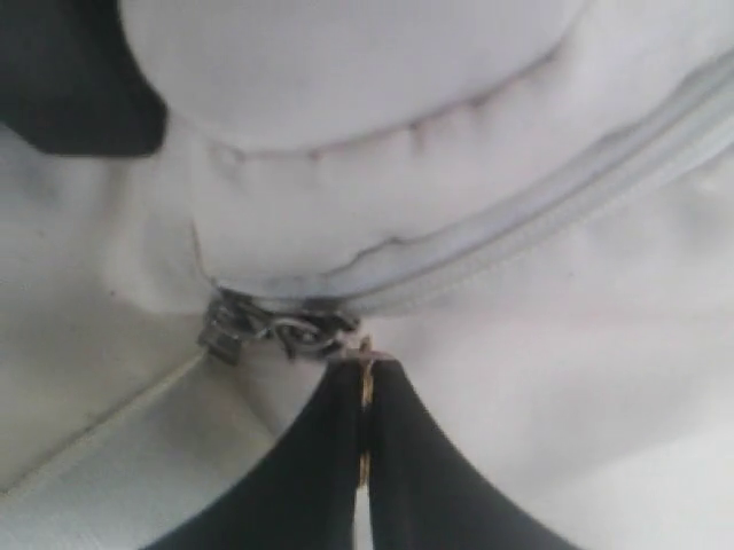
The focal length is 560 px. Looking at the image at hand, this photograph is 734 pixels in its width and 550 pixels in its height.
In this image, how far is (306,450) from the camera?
0.080 m

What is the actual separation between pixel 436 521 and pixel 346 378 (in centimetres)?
4.2

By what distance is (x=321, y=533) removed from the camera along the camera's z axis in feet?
0.202

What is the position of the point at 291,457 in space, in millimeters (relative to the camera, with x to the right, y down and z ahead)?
(-10, 29, 78)

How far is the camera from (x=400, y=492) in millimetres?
73

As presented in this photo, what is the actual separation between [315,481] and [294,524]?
0.011 meters

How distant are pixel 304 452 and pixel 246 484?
11 millimetres

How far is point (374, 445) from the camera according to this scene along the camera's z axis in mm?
94

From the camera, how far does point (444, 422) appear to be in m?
0.148

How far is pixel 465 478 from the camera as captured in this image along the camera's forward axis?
0.076 metres

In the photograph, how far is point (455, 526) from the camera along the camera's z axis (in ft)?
0.208

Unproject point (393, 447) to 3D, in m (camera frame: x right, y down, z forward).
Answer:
(0.004, 0.029, 0.083)

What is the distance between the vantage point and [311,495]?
6.9 centimetres

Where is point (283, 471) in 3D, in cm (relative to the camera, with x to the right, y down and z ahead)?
(-1.1, 2.9, 7.5)

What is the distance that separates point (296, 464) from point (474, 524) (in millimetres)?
25

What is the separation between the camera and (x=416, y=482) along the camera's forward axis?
7.4cm

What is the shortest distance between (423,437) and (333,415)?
1.5 centimetres
